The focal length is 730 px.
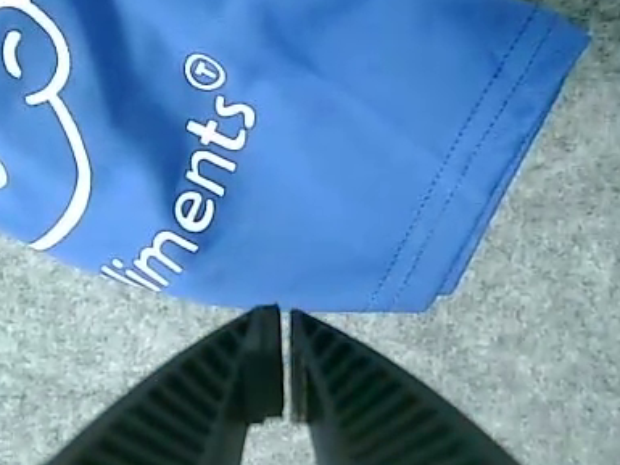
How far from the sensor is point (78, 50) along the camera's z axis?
0.645ft

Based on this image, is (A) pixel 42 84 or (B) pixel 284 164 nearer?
(A) pixel 42 84

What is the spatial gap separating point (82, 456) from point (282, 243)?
0.140 meters

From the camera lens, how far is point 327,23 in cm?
20.9

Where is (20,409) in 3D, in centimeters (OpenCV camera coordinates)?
(-10.7, 6.5, 27.4)

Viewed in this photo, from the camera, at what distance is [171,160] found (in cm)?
21.6

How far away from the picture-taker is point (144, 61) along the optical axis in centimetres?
21.3

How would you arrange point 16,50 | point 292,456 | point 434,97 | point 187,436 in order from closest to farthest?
point 187,436 → point 16,50 → point 434,97 → point 292,456

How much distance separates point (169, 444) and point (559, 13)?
0.170 meters

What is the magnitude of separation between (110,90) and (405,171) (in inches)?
3.53

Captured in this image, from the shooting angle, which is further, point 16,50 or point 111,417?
point 16,50

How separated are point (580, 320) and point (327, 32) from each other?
0.395 ft

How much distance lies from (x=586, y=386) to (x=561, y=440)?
0.020 metres

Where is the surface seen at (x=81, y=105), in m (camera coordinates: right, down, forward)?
(-0.062, -0.035, 0.199)

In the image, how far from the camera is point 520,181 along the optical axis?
0.223 meters

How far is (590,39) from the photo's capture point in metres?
0.209

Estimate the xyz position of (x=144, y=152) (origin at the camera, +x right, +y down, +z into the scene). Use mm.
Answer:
(-48, -23, 209)

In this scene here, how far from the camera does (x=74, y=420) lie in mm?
272

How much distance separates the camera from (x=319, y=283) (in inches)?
9.05

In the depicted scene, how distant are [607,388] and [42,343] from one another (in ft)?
0.637

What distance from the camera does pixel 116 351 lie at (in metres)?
0.262

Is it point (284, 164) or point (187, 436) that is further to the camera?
point (284, 164)

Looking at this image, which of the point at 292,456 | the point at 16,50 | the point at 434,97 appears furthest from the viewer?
the point at 292,456
